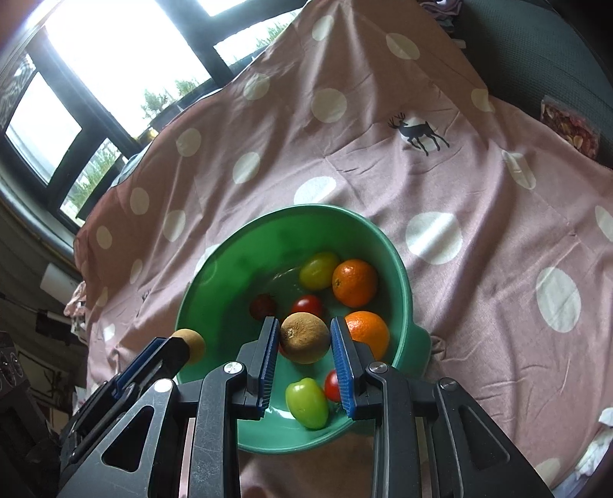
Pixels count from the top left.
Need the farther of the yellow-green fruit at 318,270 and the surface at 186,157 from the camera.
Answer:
the surface at 186,157
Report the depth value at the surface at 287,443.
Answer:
~115 mm
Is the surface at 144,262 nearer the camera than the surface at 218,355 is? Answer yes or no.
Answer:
no
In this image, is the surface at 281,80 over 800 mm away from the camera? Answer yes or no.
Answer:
no
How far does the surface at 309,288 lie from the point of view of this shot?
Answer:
~233 mm
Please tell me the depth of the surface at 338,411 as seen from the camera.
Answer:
~159 mm
